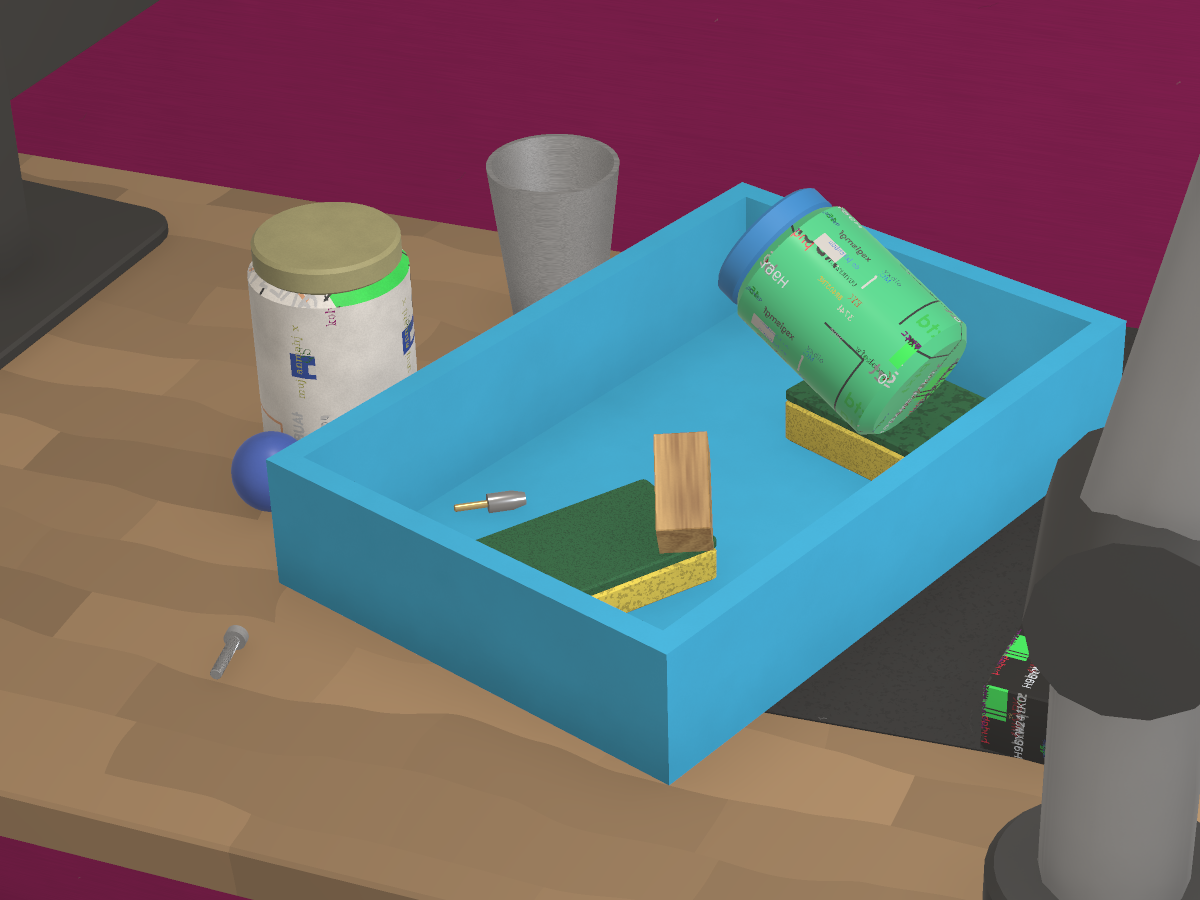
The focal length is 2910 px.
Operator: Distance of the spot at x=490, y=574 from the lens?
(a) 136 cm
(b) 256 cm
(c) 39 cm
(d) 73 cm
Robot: (a)
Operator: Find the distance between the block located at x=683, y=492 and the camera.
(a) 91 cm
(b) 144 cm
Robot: (b)
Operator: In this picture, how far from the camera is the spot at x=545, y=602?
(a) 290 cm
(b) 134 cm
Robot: (b)
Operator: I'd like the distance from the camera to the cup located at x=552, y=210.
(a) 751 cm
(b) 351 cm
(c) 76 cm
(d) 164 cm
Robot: (d)
